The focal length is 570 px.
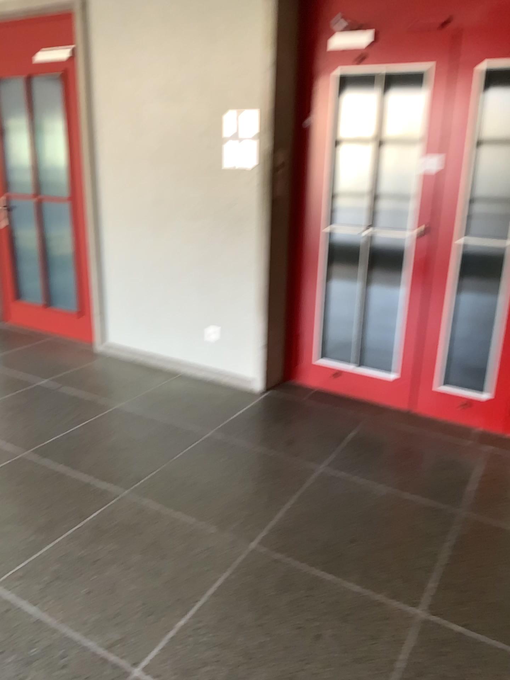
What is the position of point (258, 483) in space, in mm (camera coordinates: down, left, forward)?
(684, -7, 2666)

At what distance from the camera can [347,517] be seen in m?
2.43

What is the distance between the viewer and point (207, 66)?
3371mm

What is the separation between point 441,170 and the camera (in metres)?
3.06

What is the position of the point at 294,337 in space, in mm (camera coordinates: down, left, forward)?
(-4, -259, 3787)

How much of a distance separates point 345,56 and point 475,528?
2540mm

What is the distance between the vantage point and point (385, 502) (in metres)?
2.55

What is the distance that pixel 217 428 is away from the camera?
3191 millimetres

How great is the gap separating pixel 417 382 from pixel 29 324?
3.28 metres

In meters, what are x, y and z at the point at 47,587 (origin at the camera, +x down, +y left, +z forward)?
(0.88, 0.74, 2.01)

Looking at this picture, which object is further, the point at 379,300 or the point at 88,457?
the point at 379,300

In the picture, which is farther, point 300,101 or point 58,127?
point 58,127

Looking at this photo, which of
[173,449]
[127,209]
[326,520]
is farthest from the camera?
[127,209]

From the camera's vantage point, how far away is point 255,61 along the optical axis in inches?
126

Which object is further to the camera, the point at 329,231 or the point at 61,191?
the point at 61,191

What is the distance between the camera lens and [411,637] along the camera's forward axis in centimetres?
183

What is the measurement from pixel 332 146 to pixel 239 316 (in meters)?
1.19

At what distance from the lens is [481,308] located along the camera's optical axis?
3.14m

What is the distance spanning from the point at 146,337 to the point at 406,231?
201 cm

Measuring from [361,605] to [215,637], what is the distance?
52 centimetres

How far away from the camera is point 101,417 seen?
10.7 feet

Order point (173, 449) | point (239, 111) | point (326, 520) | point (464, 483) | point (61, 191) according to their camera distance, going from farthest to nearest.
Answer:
point (61, 191) → point (239, 111) → point (173, 449) → point (464, 483) → point (326, 520)

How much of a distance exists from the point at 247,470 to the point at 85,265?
2.36 metres
